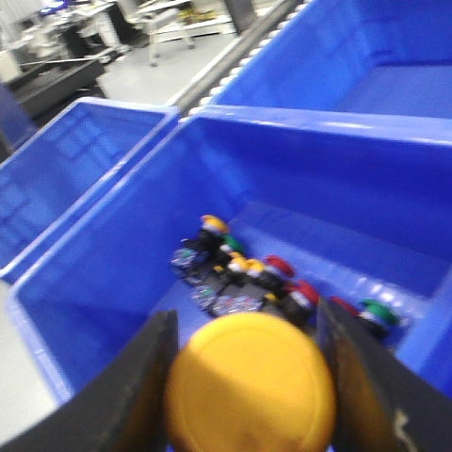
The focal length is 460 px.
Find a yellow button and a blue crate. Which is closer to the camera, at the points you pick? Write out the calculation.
Yellow button: pixel (251, 388), depth ≈ 9.5 cm
Blue crate: pixel (21, 209), depth ≈ 93.1 cm
Comparison: 9.5 < 93.1
Closer to the camera: yellow button
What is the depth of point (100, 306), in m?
0.578
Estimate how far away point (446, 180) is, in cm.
36.1
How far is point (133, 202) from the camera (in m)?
0.574
